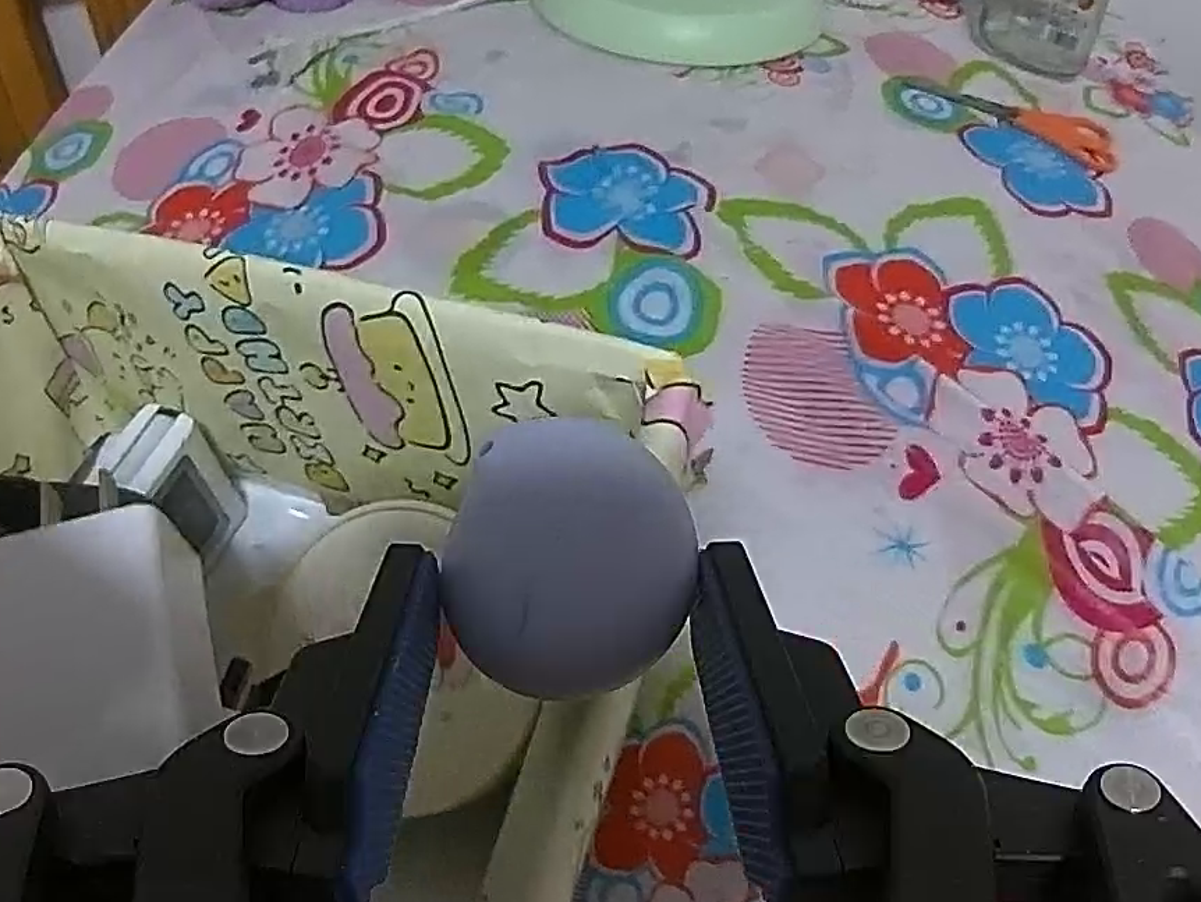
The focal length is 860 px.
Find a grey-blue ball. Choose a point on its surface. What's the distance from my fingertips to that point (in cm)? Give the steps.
Where the fingertips would meet: at (570, 589), depth ≈ 12.9 cm
Grey-blue ball: at (566, 565), depth ≈ 11.4 cm
Ahead = object depth − fingertip depth = 11.4 − 12.9 = -1.5 cm
Right of the fingertips ≈ -0.1 cm
Down from the fingertips ≈ -0.8 cm
Distance = √(ahead² + right² + down²) = √((-1.5)² + (-0.1)² + (-0.8)²) = 1.7 cm
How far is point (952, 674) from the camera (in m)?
0.214
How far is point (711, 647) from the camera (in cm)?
10.4
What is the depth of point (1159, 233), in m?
0.348
